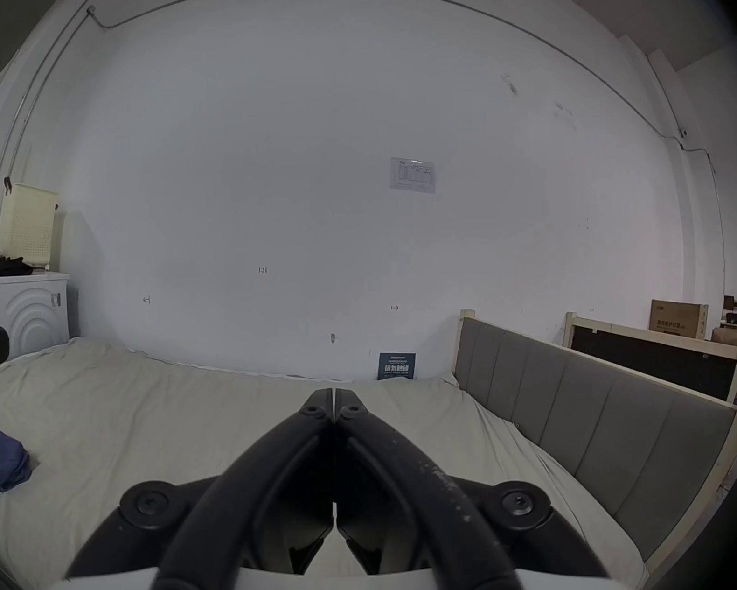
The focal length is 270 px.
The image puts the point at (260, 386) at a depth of 93.6 centimeters.
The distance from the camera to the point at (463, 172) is 121.3 centimeters.
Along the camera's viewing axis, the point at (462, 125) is 119.4 centimeters out.
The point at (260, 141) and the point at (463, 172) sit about 102.5 centimeters from each other.
